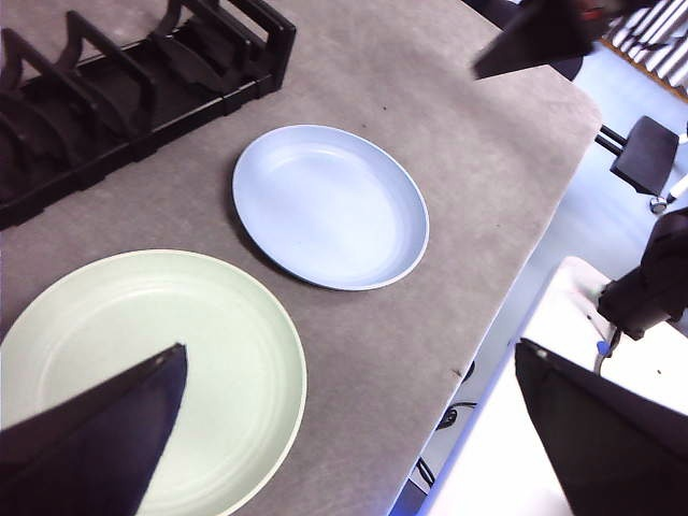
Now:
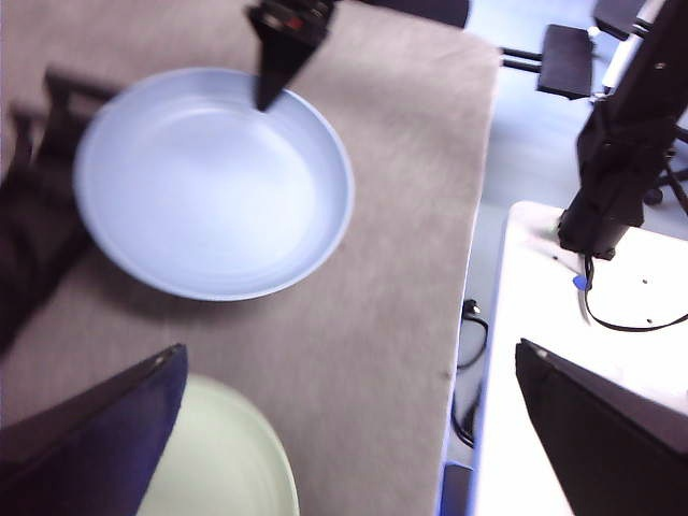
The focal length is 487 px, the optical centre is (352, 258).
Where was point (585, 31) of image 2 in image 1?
[676, 136]
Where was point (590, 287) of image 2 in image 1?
[609, 355]
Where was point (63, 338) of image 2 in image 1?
[145, 201]
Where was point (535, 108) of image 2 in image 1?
[601, 188]
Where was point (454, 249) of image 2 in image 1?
[502, 272]
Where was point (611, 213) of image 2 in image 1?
[657, 297]
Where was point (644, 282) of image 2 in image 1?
[658, 372]
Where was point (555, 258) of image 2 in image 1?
[589, 318]
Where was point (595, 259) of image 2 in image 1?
[623, 334]
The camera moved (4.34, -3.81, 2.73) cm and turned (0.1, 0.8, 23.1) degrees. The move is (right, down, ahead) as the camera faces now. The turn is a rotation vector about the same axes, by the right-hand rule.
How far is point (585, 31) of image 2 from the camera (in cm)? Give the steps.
Match in image 1: (676, 136)
Lens distortion: small
Without the rotation = (676, 136) rotated by (-0.1, -0.8, -23.1) degrees = (594, 23)
Disparity in x = 594 - 585 = 9 px, too small to triangulate
Depth by eye ≈ 155.6 cm
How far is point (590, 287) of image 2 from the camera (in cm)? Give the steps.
Match in image 1: (609, 355)
Lens distortion: small
Without the rotation = (609, 355) rotated by (-0.1, -0.8, -23.1) degrees = (618, 249)
Disparity in y = 249 - 287 = -38 px
Pixels from centre = 249 - 258 = -9 px
Depth = (focal length × move down - pixels from centre × move ahead) / disparity = (487 × (-3.81) - (-9) × 2.73) / (-38) = (-1855.47 - (-24.57)) / (-38) = -1830.9 / (-38) = 48.2 cm
